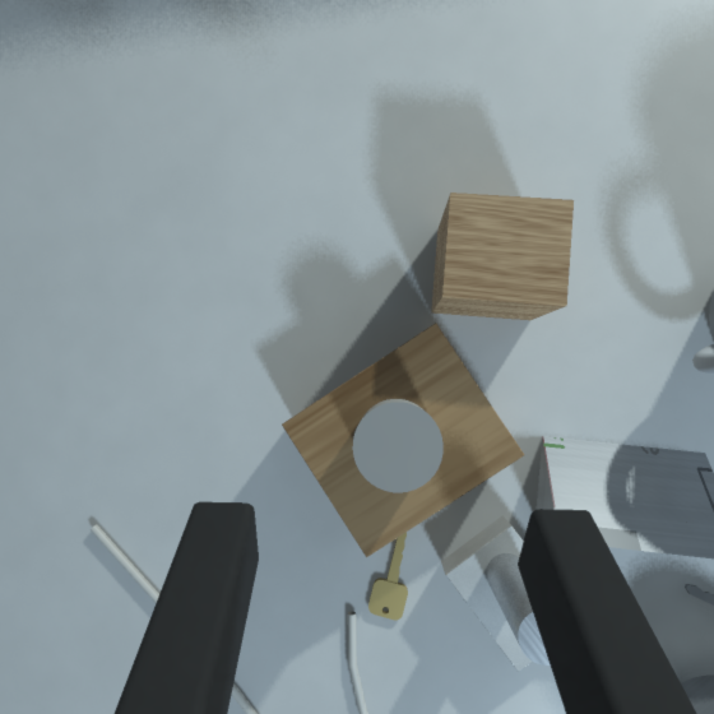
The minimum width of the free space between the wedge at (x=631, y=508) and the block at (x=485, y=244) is 6.7 centimetres.
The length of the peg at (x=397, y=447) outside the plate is 3.4 centimetres.
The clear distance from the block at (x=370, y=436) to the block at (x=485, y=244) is 0.9 centimetres.
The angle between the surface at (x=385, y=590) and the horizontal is 0°.
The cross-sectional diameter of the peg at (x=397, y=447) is 4.1 centimetres.
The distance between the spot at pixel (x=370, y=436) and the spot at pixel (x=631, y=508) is 14.6 centimetres.
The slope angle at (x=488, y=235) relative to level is 0°.
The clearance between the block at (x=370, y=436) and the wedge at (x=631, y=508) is 1.8 centimetres.
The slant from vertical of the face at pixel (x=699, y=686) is 0°.
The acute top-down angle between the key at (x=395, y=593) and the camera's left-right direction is 76°.
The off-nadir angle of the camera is 4°.
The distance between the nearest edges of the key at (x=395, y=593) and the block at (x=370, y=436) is 0.7 centimetres.
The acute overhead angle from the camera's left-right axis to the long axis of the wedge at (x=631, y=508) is 6°.
